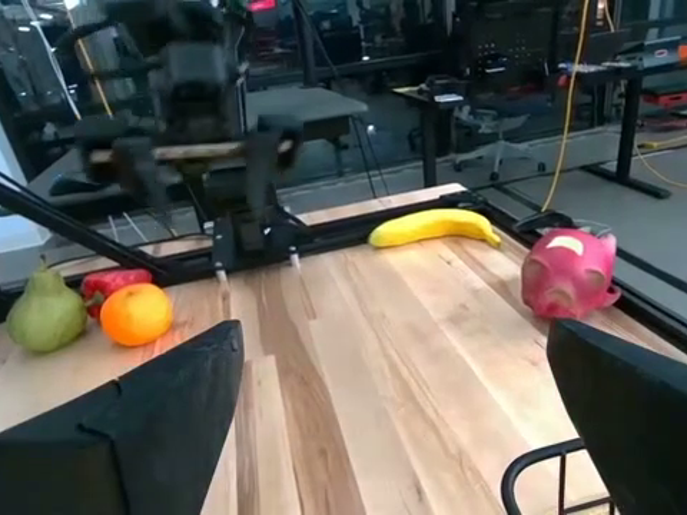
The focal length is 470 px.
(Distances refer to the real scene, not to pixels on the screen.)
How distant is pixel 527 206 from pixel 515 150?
897 millimetres

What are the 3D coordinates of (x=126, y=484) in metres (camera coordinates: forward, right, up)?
(0.063, -0.029, -0.030)

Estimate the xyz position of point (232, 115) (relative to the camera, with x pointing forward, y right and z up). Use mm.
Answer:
(404, -95, 123)

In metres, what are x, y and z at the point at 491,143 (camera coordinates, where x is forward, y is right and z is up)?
(3.682, 1.190, 0.912)

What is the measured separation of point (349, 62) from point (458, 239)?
310.2 cm

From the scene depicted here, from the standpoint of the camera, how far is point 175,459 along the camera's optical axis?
0.075 m

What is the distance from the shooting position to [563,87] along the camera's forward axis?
2.354m

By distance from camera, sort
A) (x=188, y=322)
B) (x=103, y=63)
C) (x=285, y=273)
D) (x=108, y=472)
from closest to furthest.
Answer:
1. (x=108, y=472)
2. (x=188, y=322)
3. (x=285, y=273)
4. (x=103, y=63)

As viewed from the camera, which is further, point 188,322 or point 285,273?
point 285,273

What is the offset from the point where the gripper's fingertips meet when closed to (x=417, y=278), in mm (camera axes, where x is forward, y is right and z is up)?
(488, 81, -8)

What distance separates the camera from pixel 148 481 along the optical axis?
6.8cm

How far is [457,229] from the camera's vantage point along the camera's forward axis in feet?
2.242

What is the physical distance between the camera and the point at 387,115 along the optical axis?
11.879 ft

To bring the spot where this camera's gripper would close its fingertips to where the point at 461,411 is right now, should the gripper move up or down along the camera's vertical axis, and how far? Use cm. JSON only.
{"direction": "down", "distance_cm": 11.1}

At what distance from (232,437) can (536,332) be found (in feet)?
1.008

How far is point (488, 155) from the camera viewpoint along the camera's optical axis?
366.5cm

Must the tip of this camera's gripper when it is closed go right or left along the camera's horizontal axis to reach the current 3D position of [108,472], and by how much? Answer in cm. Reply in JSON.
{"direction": "left", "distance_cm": 4.4}

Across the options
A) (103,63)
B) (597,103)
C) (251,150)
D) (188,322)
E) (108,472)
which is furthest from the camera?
(597,103)

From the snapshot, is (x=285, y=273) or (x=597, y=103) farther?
(x=597, y=103)

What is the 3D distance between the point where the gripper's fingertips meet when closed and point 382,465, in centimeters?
28.0

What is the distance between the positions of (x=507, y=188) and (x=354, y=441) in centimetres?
314.9

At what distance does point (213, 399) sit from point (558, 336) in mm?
74

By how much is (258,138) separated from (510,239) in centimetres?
40.1

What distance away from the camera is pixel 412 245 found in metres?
0.680

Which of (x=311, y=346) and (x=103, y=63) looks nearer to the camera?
(x=311, y=346)

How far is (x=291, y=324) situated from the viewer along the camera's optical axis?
540 millimetres

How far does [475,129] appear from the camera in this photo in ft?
11.898
